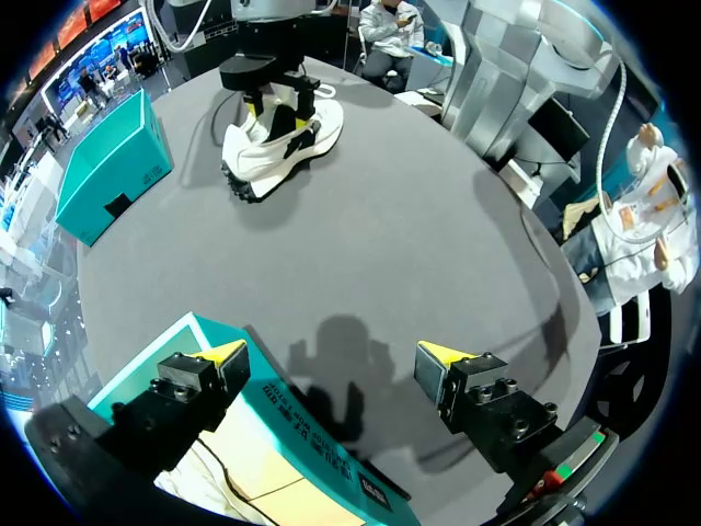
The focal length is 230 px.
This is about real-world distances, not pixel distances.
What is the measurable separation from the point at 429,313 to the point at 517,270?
0.715 ft

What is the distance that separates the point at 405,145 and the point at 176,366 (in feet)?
1.69

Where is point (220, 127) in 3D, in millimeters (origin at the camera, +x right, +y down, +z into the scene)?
(-299, -329, 439)

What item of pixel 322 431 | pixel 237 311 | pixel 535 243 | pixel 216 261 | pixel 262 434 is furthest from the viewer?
pixel 535 243

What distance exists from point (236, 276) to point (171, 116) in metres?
0.64

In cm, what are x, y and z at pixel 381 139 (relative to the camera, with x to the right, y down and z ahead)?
(8.2, -26.1, 44.1)

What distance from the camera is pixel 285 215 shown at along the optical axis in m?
0.36

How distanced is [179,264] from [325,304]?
0.823 ft

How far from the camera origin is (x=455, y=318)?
1.024 ft

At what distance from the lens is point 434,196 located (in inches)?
15.43

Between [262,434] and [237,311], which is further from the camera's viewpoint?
[237,311]

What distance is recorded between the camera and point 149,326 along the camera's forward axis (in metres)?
0.27

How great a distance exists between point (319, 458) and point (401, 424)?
0.15 meters

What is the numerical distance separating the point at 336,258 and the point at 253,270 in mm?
123

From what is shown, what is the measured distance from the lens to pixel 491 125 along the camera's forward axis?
1.966ft

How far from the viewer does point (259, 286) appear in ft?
1.02

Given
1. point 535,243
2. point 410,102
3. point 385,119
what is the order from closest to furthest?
1. point 535,243
2. point 385,119
3. point 410,102

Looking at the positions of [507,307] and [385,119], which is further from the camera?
[385,119]

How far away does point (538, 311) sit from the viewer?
322 mm

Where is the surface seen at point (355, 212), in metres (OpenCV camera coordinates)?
(0.020, -0.081, 0.366)

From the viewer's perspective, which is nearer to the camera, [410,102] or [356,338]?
[356,338]

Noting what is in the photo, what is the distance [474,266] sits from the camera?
13.61 inches

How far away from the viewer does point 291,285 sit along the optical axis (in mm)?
316
